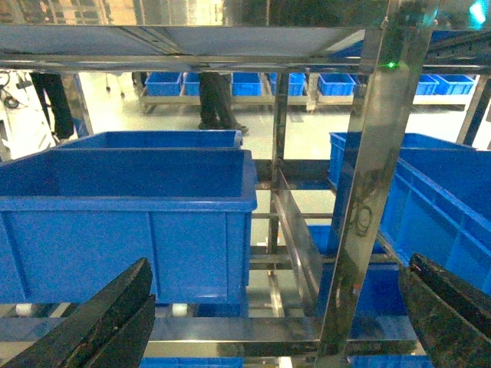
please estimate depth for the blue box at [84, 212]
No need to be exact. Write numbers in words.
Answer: forty-one centimetres
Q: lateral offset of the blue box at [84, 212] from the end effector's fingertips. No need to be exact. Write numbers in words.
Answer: left twenty-three centimetres
